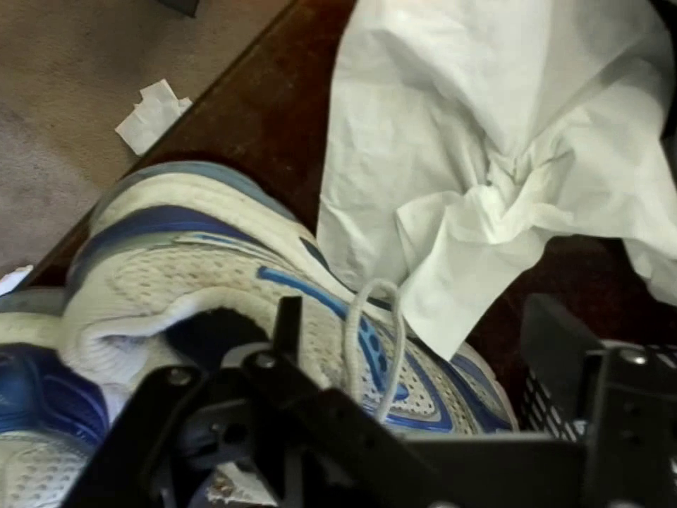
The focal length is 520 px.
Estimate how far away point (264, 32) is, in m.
0.220
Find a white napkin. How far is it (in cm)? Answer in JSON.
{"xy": [501, 96], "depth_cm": 20.0}
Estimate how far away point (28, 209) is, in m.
1.122
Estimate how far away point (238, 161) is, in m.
0.242
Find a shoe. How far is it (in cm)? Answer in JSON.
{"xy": [197, 249], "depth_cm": 18.1}
